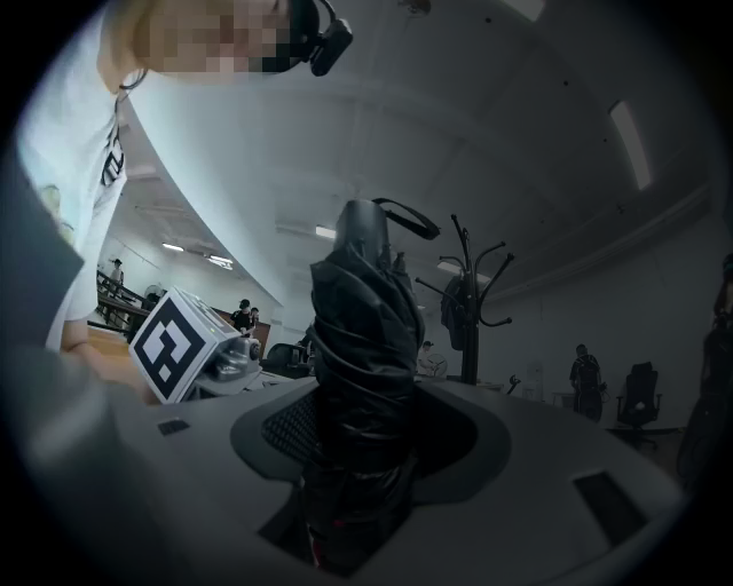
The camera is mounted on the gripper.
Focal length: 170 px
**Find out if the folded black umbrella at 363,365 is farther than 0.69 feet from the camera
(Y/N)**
N

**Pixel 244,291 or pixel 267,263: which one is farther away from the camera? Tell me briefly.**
Pixel 244,291, I'd say.

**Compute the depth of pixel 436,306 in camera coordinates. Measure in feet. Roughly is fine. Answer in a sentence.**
The camera is 19 feet from pixel 436,306.

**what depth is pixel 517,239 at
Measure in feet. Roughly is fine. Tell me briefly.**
10 feet.

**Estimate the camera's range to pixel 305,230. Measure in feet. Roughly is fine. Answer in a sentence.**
The camera is 13 feet from pixel 305,230.

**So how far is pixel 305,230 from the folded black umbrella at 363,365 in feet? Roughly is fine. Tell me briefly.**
approx 14 feet

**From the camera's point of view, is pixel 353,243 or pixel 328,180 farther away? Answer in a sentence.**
Pixel 328,180 is further.

